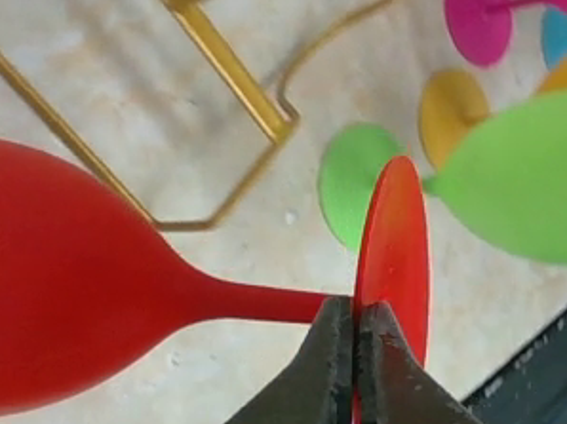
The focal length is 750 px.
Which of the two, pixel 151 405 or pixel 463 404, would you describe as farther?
pixel 463 404

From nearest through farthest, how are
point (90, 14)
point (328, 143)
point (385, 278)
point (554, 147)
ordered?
point (385, 278) → point (554, 147) → point (90, 14) → point (328, 143)

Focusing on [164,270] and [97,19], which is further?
[97,19]

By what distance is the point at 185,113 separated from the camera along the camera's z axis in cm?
35.7

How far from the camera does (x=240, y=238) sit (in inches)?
14.76

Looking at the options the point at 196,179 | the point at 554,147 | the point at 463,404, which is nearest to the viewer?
the point at 554,147

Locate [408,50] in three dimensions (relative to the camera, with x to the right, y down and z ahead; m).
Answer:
(0.077, -0.100, 0.455)

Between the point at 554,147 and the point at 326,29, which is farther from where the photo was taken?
the point at 326,29

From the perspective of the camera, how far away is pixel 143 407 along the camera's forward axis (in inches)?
13.39

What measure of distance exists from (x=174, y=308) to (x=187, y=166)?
17.9cm

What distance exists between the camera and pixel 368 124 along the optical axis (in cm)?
43.0

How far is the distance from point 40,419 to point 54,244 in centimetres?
16.3

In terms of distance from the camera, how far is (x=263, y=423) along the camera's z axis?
0.087 meters

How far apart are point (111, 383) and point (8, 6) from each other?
16.3 centimetres

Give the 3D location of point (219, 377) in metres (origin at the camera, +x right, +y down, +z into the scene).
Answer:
(-0.030, 0.081, 0.366)

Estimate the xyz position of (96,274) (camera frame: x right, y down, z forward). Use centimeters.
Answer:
(-4.4, 1.5, 18.0)

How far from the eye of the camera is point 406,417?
87mm

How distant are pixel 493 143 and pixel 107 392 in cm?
20.1

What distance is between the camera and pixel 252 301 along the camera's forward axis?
0.593ft

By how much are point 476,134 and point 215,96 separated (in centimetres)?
12.7

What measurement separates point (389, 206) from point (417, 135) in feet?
1.001

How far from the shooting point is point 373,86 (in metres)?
0.436

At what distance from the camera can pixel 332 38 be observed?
0.416 m
